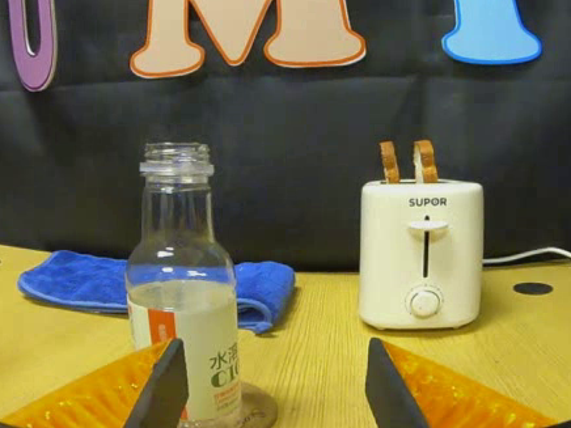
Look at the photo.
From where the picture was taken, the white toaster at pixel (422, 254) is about 37.3 centimeters away.
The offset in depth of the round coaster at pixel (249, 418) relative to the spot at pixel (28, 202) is -49.1 centimeters.
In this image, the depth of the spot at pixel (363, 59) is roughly 57.0 centimeters.
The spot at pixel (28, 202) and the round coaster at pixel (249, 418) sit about 72.2 centimeters from each other.
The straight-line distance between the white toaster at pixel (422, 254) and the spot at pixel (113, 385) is 31.8 centimeters.
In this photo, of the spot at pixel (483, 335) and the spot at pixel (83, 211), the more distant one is the spot at pixel (83, 211).
